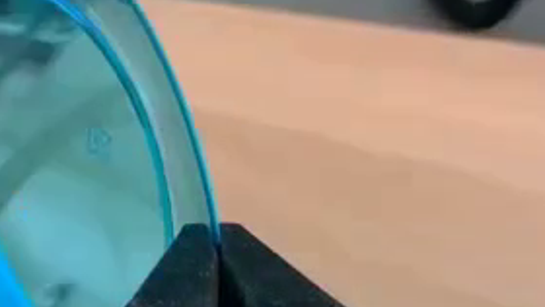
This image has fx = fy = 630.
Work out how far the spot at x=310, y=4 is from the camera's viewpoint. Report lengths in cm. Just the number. 172.0
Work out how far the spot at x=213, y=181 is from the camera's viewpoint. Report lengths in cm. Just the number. 33.6
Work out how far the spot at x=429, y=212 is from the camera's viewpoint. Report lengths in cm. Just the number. 30.0
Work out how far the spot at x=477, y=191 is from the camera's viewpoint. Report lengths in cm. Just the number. 30.0
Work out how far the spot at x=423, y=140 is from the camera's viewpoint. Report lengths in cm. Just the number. 31.9
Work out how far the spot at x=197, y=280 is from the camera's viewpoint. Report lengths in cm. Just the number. 8.1
